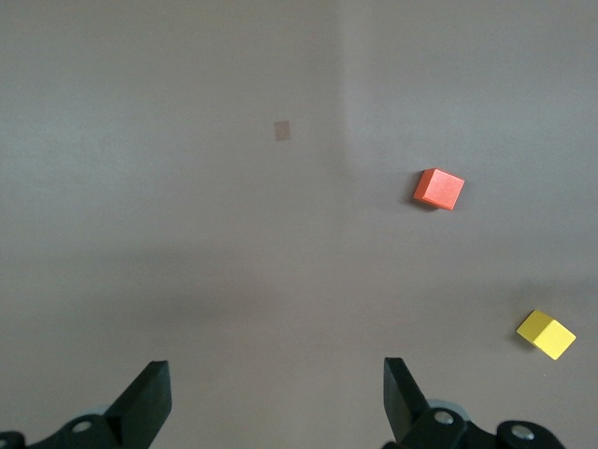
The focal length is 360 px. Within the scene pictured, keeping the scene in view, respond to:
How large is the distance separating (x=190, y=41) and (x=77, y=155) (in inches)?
10.03

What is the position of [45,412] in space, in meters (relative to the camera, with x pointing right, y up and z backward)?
(-0.447, -0.319, -0.626)

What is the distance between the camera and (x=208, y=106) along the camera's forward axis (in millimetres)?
567

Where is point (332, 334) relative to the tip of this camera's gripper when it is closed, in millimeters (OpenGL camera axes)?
(62, -117, -450)

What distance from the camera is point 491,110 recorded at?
1.878 ft

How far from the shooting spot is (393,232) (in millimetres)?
594

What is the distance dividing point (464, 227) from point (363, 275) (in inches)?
7.23

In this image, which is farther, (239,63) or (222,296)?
(222,296)

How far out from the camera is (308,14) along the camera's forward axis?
0.551m

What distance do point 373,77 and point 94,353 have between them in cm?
64.9

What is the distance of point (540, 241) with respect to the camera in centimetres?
59.9

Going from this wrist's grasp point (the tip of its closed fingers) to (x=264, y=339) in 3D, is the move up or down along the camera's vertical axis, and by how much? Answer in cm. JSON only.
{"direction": "down", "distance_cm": 12.5}

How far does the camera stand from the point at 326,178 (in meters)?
0.582

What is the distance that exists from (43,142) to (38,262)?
196mm

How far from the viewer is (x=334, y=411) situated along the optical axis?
0.631 m

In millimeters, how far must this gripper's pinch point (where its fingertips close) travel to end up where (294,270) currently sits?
436

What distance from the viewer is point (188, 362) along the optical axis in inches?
24.30

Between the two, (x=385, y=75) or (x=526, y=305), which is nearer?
(x=385, y=75)

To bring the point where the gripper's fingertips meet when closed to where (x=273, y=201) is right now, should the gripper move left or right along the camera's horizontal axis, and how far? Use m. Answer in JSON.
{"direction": "left", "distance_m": 0.036}

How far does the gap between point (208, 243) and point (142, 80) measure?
27.4 centimetres

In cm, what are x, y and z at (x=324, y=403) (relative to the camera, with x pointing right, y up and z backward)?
(4.0, -30.5, -62.9)

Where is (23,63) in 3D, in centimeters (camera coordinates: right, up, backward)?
(-43.0, 25.6, -55.7)

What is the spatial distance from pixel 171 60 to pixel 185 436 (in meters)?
0.632

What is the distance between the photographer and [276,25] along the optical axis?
55.3 cm
